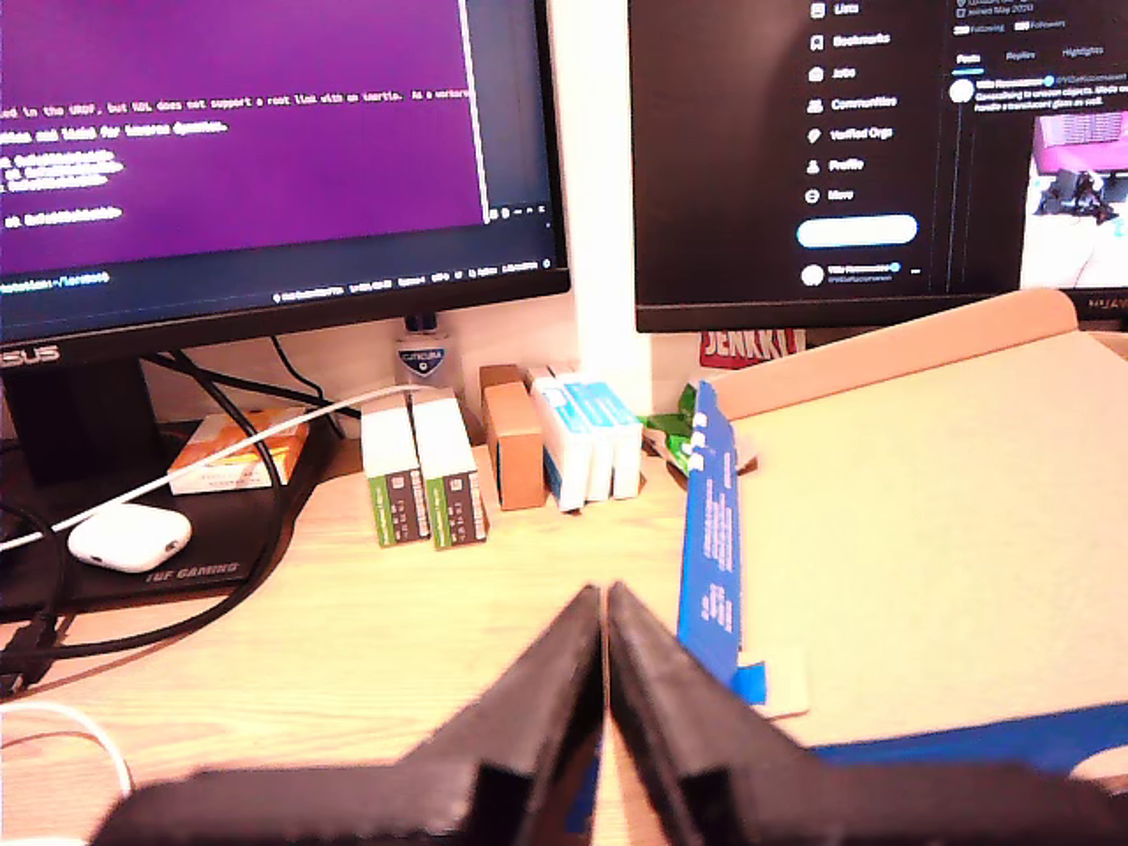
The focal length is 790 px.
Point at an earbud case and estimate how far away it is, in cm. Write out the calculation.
Location: (126, 534)
Opposite edges: (75, 528), (182, 548)
Apparent size = √((182 - 75)² + (548 - 528)²) = 109 px
Actual size ≈ 6.1 cm
Depth = focal length · actual size / apparent size = 790 · 6.1 / 109 = 44.2 cm
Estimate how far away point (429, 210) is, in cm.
50.0
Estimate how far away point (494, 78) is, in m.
0.50
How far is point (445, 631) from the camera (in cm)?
40.4
